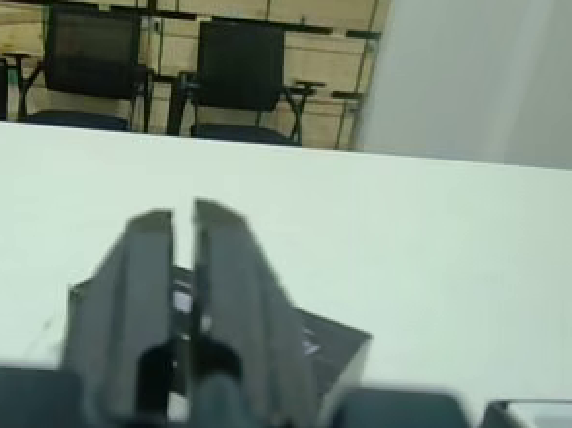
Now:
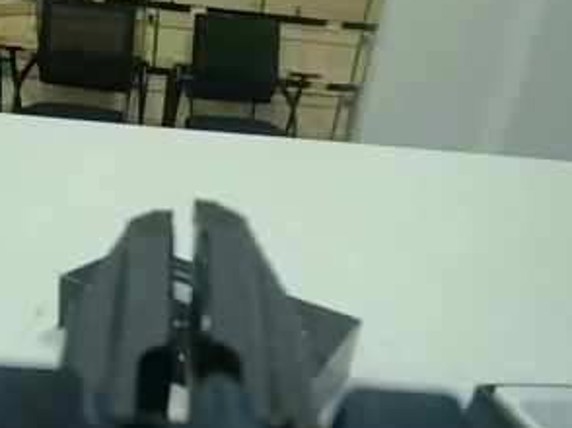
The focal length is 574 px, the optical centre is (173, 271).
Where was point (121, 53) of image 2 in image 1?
[126, 61]
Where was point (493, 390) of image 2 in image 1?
[505, 405]
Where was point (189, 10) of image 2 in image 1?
[194, 18]
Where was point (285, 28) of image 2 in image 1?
[289, 36]
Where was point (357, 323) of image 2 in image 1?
[367, 338]
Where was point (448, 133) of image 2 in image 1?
[453, 141]
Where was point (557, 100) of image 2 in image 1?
[562, 108]
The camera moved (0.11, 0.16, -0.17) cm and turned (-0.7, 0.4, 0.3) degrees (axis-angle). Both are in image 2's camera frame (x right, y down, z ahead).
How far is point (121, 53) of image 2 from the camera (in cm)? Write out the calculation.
In image 1: (126, 61)
Lens distortion: small
Corrected for the turn = (126, 61) rotated by (0.7, -0.4, -0.3) degrees = (121, 53)
Shift in x = 121 - 121 = 0 px, too small to triangulate
Depth by eye: about 240.7 cm
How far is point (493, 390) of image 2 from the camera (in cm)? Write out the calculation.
In image 1: (505, 405)
Lens distortion: small
Corrected for the turn = (505, 405) rotated by (0.7, -0.4, -0.3) degrees = (499, 395)
Shift in x = 499 - 493 = 6 px, too small to triangulate
Depth by eye: about 18.1 cm
